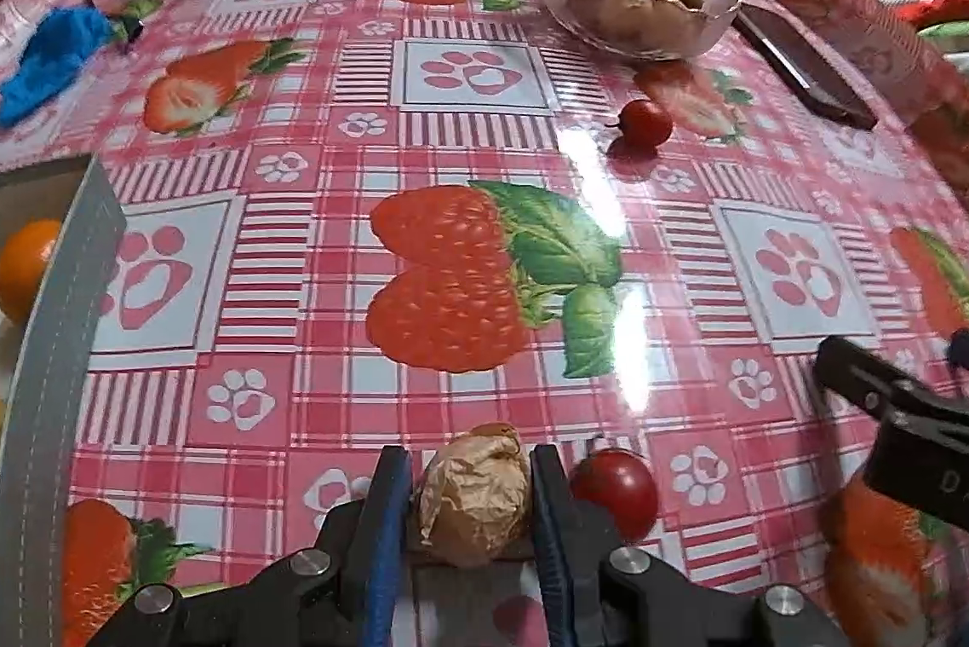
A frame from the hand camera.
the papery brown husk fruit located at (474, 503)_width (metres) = 0.023
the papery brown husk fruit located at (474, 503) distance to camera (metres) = 0.094
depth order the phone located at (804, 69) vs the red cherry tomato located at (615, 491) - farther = phone
